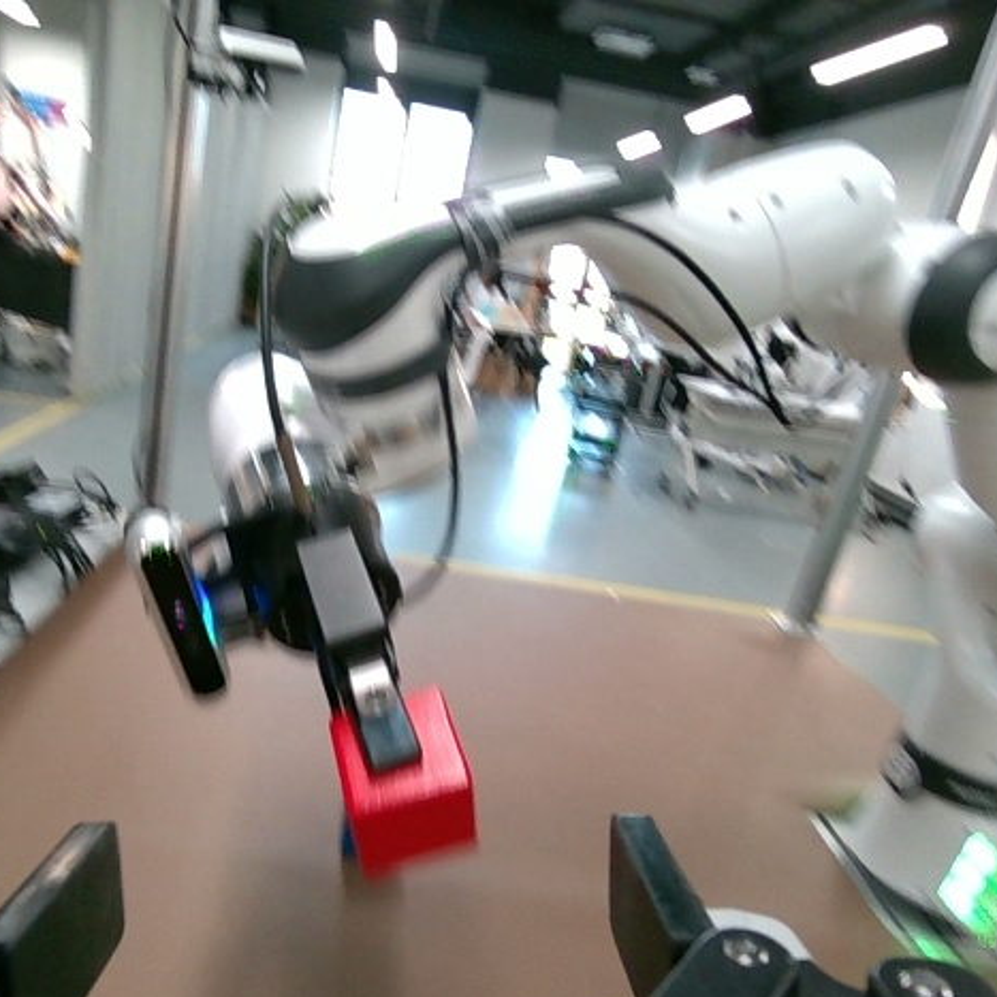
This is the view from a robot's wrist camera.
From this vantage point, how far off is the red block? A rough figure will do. 43 cm
